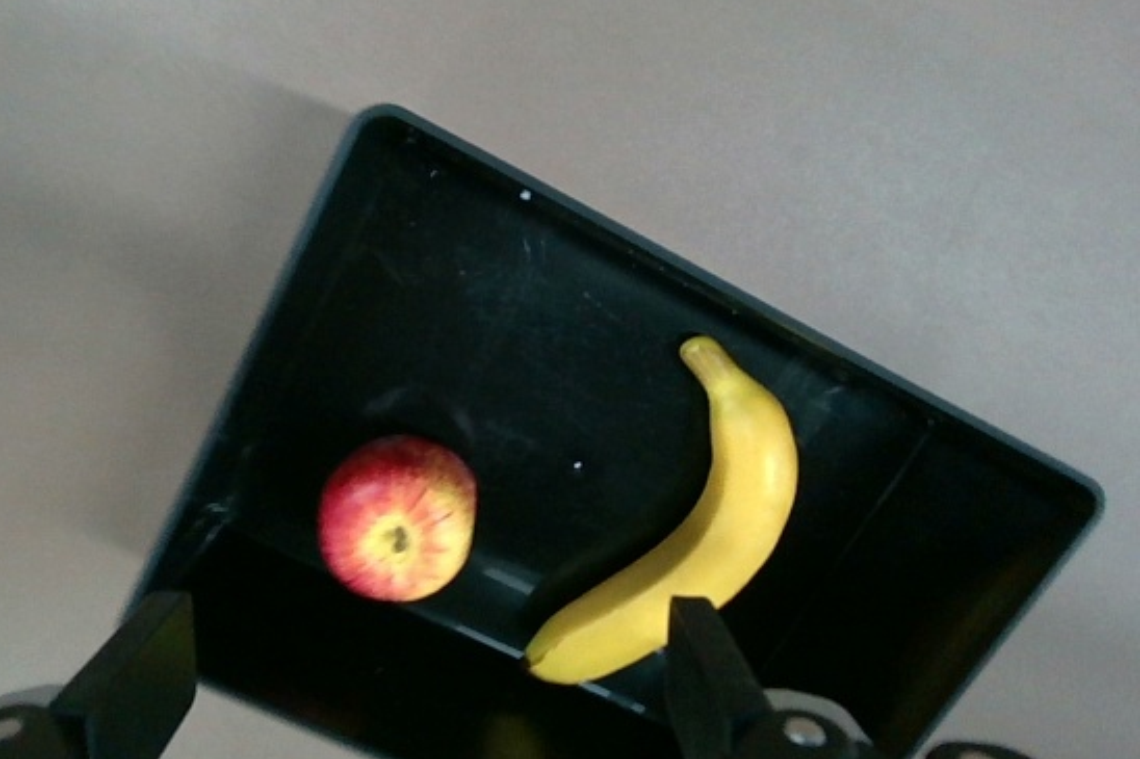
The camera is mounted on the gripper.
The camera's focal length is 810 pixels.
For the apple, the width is 68 millimeters.
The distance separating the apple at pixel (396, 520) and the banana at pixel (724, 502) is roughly 152 millimeters.
